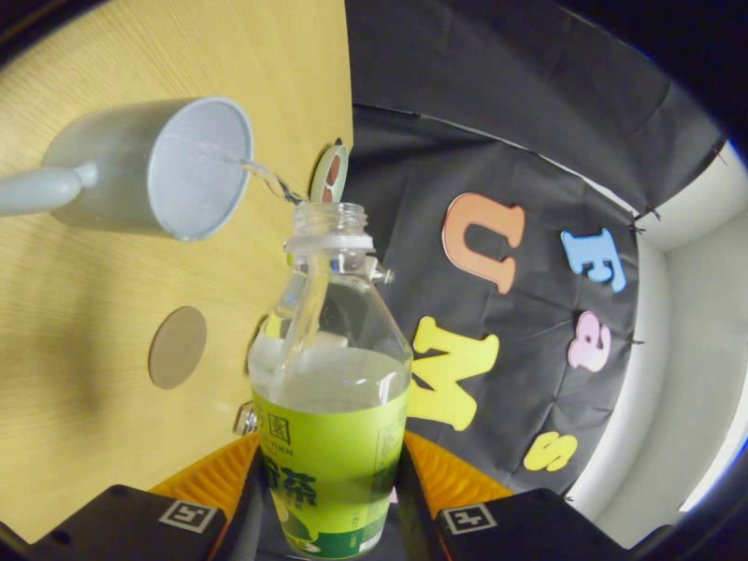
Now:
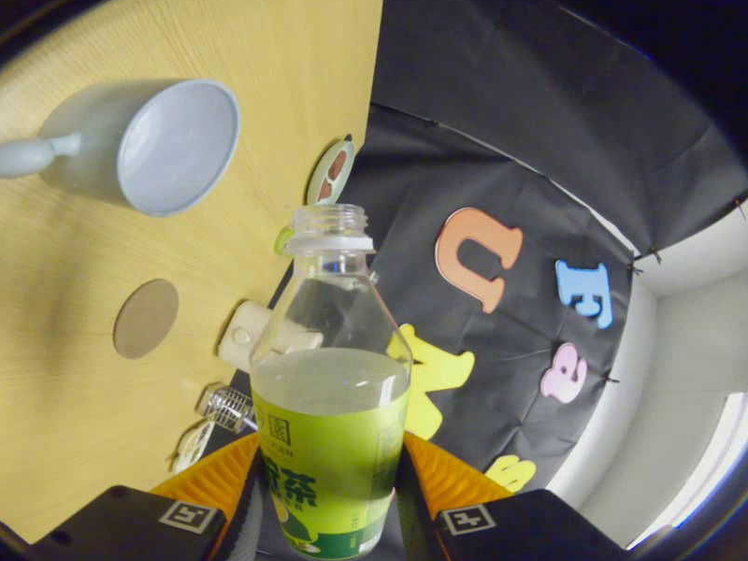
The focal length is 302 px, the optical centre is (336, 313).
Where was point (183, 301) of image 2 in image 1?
[211, 326]
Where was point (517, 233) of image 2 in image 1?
[518, 211]
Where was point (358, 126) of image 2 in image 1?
[346, 129]
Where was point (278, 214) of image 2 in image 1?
[285, 227]
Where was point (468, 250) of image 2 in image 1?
[474, 234]
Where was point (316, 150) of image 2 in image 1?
[311, 157]
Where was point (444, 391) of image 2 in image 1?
[474, 377]
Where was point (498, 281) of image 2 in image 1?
[509, 261]
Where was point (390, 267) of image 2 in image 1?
[401, 262]
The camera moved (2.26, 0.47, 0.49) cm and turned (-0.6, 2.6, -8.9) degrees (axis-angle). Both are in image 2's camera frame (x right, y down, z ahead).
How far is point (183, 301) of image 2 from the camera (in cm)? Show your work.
Same point in image 1: (211, 326)
Lens distortion: too large to triangulate
Estimated depth ≈ 41.9 cm
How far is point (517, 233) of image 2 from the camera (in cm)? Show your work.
Same point in image 1: (518, 211)
Lens distortion: too large to triangulate
Estimated depth ≈ 84.5 cm
